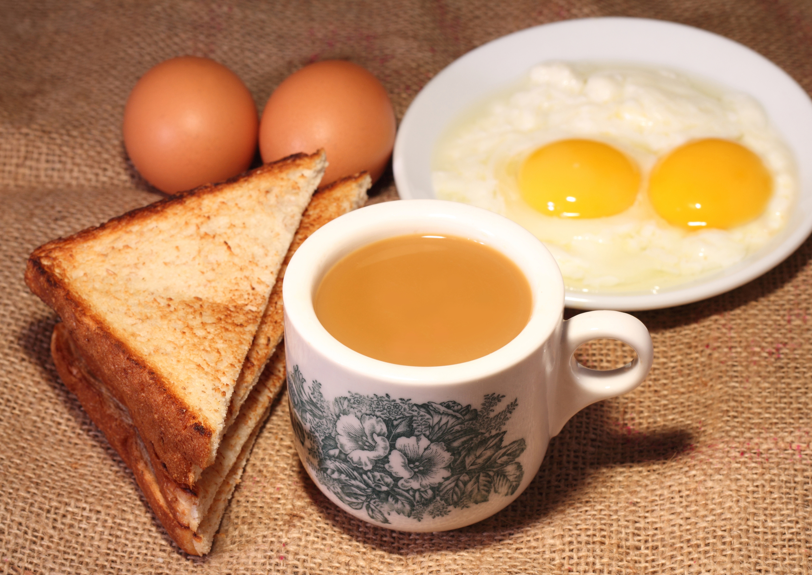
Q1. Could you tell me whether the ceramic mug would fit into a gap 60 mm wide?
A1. No

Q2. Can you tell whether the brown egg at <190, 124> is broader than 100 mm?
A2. No

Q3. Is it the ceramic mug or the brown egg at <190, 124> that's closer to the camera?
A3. The ceramic mug

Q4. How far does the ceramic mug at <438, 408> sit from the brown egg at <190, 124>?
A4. 192 mm

